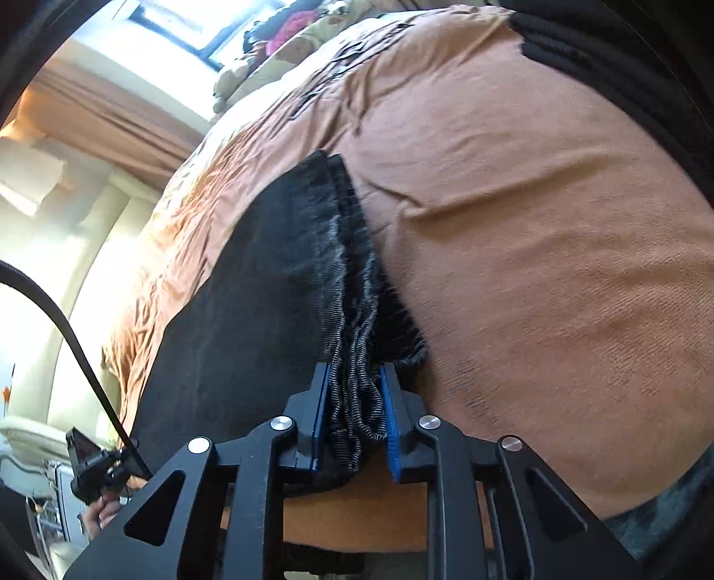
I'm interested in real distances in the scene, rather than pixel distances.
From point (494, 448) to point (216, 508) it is 3 in.
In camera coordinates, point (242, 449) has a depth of 3 in.
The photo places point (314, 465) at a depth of 3 in.
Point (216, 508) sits 2 in from the camera.
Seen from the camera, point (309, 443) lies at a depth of 3 in.
